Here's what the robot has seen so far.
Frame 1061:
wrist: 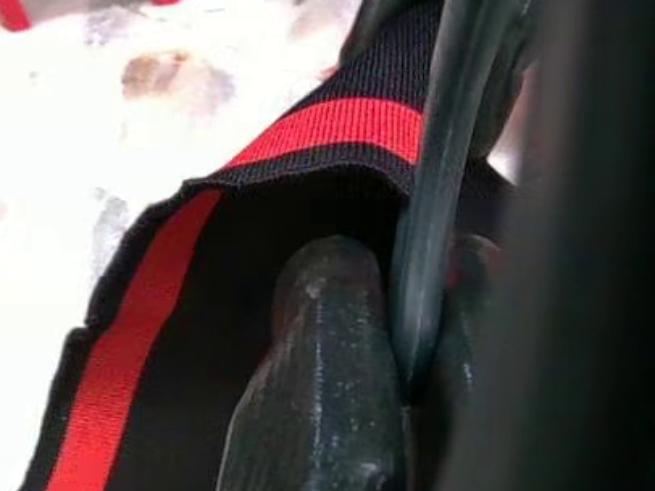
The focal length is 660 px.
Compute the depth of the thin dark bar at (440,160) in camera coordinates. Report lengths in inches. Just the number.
2.8
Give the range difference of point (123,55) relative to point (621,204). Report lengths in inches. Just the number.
39.3
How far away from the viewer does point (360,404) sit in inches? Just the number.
2.6
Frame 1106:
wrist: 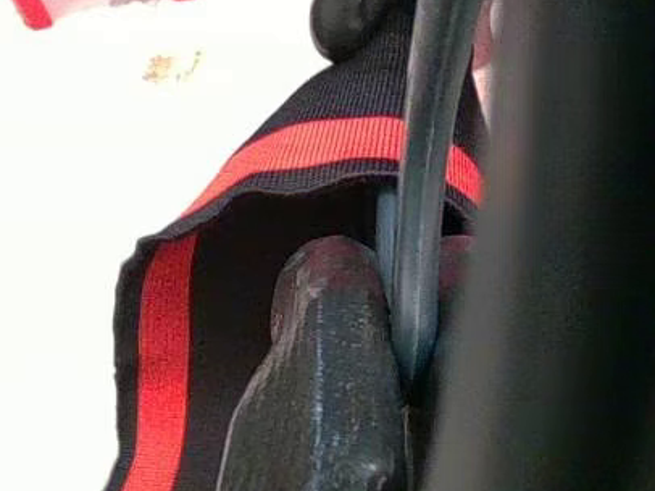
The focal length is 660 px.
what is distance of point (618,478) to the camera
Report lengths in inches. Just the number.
2.6
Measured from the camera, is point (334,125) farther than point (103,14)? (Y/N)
N
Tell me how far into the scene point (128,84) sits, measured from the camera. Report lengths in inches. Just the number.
40.3
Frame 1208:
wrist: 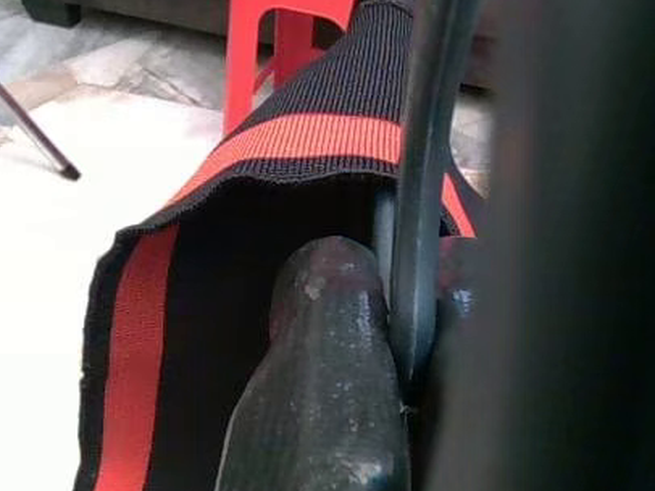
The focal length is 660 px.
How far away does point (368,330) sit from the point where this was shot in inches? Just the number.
2.9
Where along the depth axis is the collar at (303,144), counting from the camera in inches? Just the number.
4.3
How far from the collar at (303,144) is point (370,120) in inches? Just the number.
0.5
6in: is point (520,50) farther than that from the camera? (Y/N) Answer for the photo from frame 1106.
N
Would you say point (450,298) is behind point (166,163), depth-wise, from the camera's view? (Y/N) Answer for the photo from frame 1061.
N
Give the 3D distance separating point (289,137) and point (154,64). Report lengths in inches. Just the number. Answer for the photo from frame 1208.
57.1
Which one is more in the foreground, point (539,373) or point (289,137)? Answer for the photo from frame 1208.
point (539,373)
